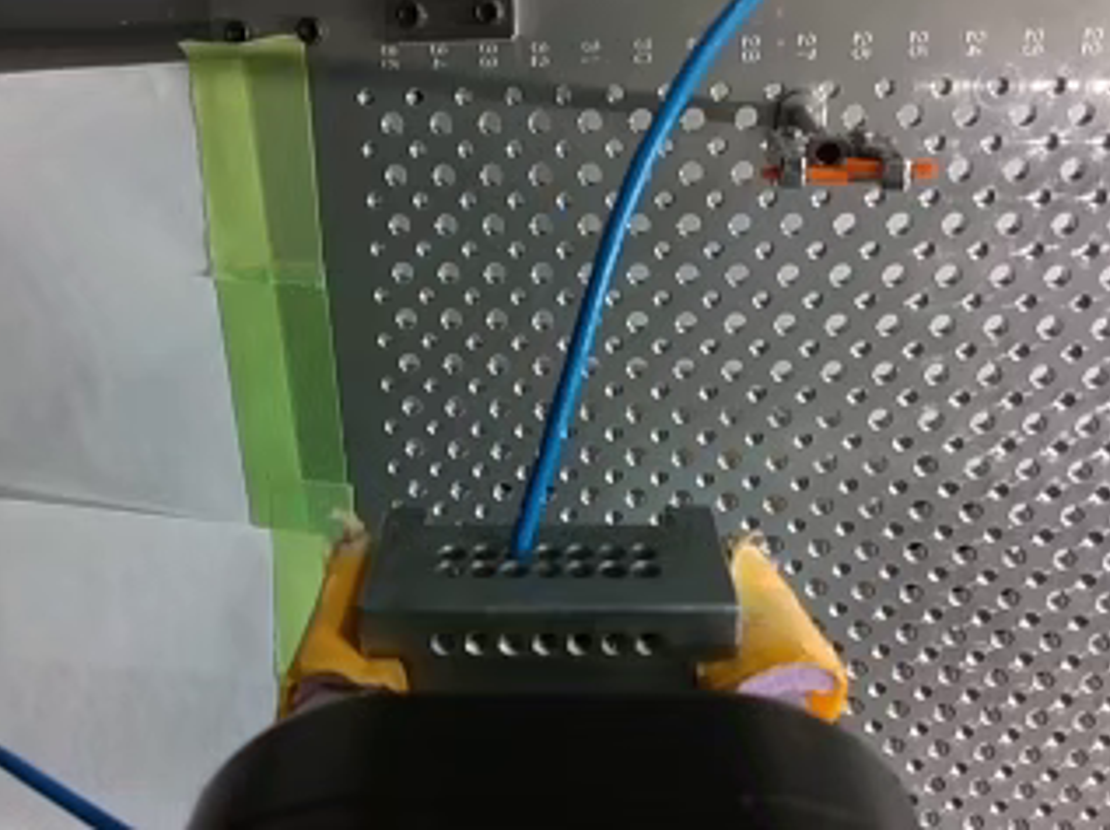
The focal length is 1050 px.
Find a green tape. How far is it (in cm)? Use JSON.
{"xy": [250, 78], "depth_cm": 42.9}
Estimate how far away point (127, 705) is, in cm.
56.7
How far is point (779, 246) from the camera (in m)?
0.420
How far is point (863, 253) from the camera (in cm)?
42.0
